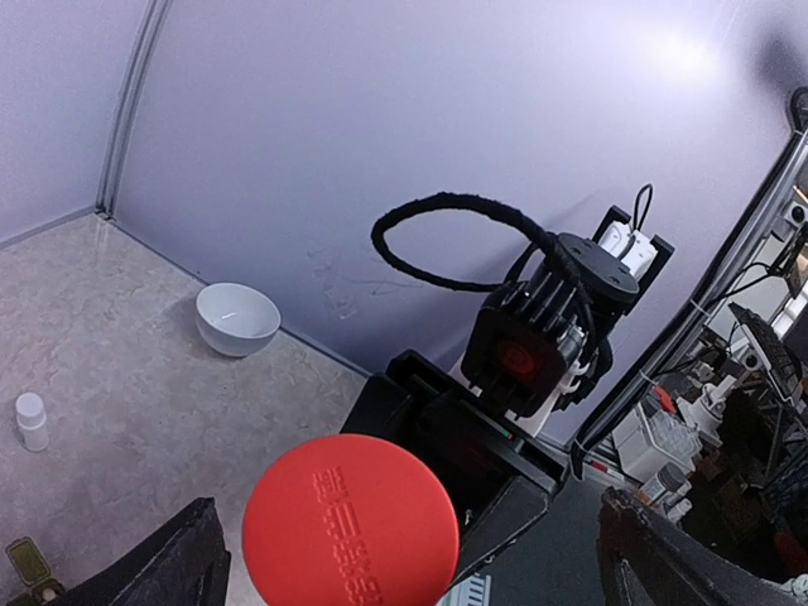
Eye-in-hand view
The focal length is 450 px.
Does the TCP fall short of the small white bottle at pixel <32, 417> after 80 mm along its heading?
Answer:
Yes.
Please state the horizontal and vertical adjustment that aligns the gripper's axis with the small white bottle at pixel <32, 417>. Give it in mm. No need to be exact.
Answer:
346 mm to the left; 140 mm down.
